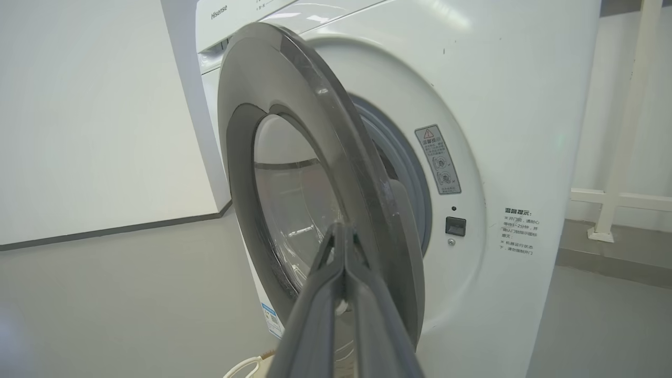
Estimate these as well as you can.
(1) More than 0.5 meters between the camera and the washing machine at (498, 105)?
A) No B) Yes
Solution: A
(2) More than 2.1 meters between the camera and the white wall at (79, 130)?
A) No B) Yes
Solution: A
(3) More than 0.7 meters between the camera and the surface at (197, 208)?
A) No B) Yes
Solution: B
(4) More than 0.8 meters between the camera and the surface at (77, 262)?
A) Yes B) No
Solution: A
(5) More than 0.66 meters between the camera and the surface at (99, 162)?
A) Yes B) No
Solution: A
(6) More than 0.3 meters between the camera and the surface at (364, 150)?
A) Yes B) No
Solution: B
